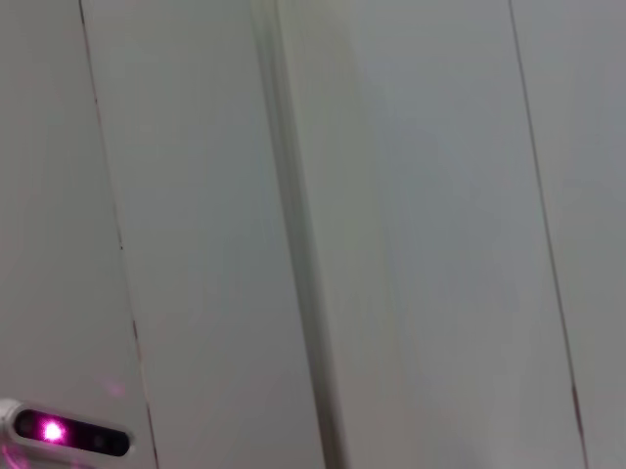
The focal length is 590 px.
| point 135,163 depth from viewpoint | 1206 mm |
| line length point 106,216 to point 98,307 | 184 mm |
| point 457,160 / point 103,411 distance | 894 mm |
